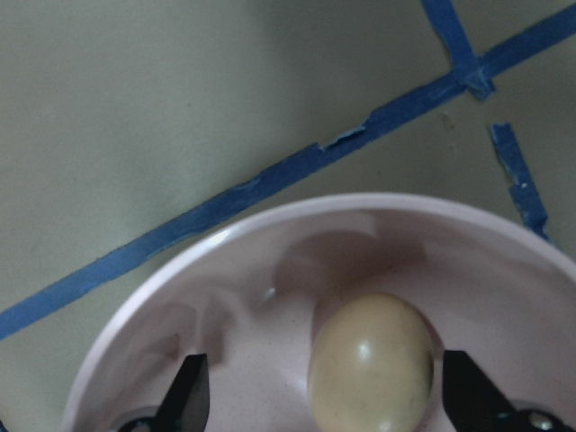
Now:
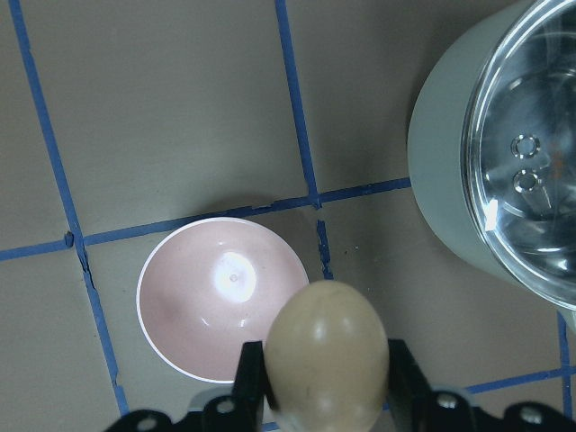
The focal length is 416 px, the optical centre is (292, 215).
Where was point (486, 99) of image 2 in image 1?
out of view
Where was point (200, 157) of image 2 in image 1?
[149, 58]
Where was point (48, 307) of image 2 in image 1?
out of view
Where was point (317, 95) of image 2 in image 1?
out of view
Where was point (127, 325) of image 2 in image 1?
out of view
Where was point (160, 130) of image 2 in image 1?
[26, 19]
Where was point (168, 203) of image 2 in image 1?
[114, 203]
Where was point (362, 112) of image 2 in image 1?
out of view
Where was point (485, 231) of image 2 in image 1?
out of view
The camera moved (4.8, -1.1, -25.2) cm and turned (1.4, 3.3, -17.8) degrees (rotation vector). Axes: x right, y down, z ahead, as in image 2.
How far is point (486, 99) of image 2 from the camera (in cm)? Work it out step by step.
In image 1: out of view, so can't triangulate
Depth by eye ≈ 27.5 cm
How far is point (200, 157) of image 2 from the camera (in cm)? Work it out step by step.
In image 1: (149, 58)
Lens distortion: small
Corrected for the turn = (149, 58) rotated by (-1.4, -3.3, 17.8) degrees = (178, 27)
Disparity in y = 27 - 157 = -130 px
Pixels from centre = 27 - 215 = -188 px
Depth = (focal length · move down - pixels from centre · move ahead) / disparity = (416 · (-1.1) - (-188) · (-25.2)) / (-130) = (-457.6 - 4737.6) / (-130) = -5195.2 / (-130) = 40.0 cm
